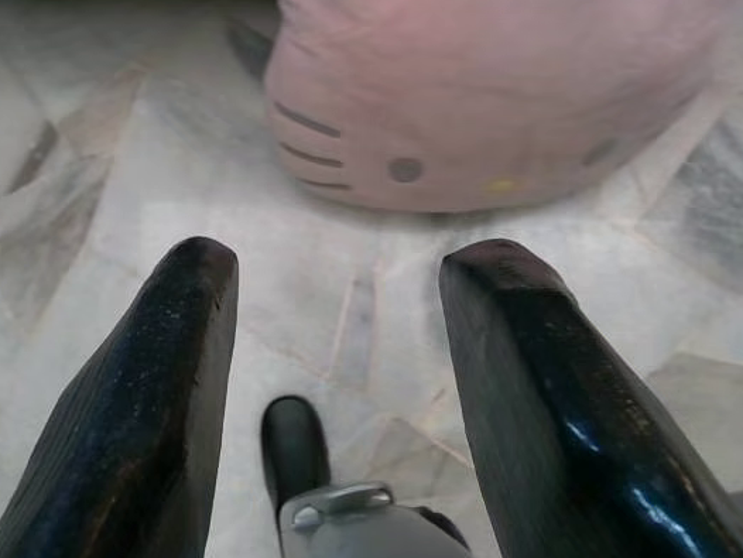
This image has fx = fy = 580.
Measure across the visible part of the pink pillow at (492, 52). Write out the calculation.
True span ≈ 36.3 cm
Edge pixels: (273, 52), (712, 52)
Span in pixels = 712 - 273 = 439 px
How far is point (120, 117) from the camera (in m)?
0.740
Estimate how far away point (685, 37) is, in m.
0.445
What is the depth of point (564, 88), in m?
0.450
